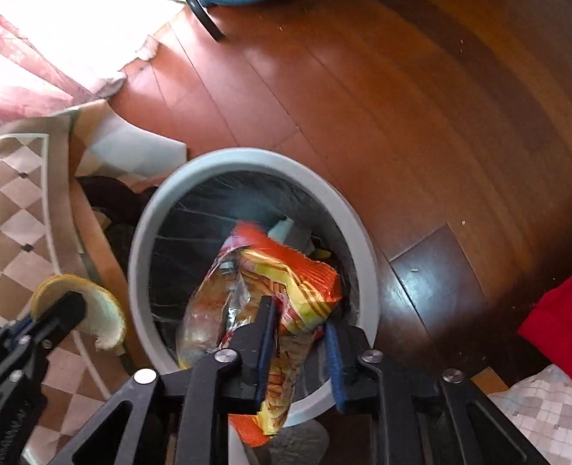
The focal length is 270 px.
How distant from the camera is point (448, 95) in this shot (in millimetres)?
390

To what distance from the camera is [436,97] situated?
399 millimetres

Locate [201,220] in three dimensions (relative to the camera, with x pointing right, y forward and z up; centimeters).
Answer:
(-9.7, 29.9, 1.4)

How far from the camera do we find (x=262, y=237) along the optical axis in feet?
0.475

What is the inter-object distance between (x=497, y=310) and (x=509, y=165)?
0.849 ft

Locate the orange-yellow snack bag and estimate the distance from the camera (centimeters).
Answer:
(291, 276), 11.2 centimeters

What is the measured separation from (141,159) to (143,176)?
0.153 ft

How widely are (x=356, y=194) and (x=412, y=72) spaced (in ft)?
0.918

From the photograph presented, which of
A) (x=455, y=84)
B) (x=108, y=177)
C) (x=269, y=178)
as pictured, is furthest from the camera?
(x=108, y=177)

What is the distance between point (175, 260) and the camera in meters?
0.296

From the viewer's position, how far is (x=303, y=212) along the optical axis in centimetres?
30.4

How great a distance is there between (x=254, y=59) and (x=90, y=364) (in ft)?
2.149

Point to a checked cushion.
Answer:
[552,419]

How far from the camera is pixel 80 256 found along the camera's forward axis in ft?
0.930

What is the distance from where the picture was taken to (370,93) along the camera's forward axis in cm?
44.3

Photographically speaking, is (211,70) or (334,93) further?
(211,70)

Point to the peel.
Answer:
[100, 306]

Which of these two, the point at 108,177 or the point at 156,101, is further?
the point at 156,101

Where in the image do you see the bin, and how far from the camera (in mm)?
[139,254], 252 mm

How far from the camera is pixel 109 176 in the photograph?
44.9cm

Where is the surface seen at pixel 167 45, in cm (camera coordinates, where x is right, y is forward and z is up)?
(-39.9, 66.6, 61.3)
